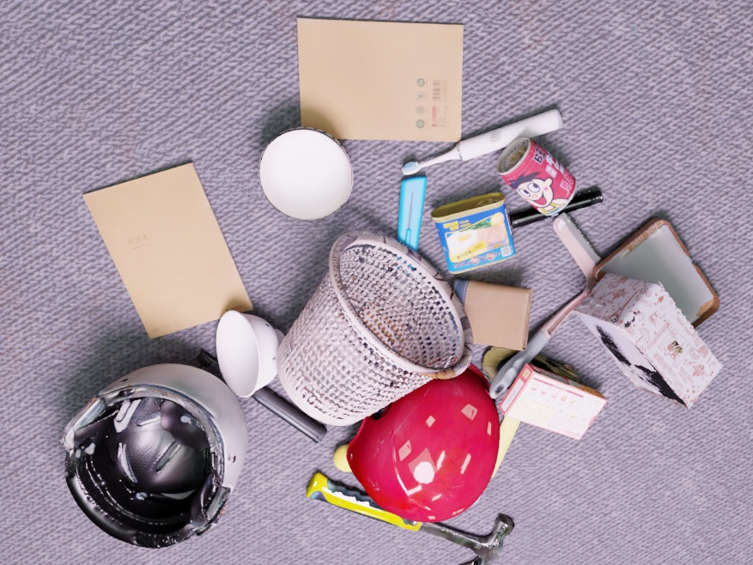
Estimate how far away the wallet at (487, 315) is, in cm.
108.9
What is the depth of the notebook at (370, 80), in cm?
101.1
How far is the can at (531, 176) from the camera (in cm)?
103.8
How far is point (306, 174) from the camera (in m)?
0.976
